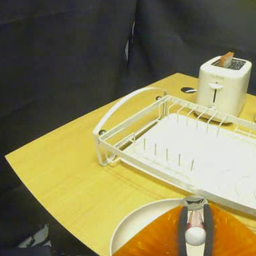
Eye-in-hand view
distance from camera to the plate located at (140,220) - 301 mm.
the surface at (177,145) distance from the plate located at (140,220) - 238 mm.
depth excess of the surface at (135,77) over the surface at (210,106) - 592 mm.
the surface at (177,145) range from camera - 484 mm.
